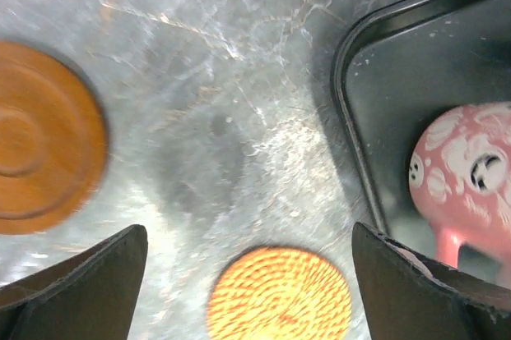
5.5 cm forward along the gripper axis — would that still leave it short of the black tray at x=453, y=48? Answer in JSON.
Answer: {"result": true}
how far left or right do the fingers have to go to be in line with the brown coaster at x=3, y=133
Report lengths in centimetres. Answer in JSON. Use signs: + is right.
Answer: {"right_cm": -14.0}
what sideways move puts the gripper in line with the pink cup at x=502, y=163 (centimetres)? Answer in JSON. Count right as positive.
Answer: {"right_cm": 11.5}
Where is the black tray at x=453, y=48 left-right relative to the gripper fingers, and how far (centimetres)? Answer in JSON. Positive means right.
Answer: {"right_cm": 13.1}
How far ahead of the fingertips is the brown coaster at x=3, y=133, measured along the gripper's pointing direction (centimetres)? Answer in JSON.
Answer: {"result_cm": 7.3}
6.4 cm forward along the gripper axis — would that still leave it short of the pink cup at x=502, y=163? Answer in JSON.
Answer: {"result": false}
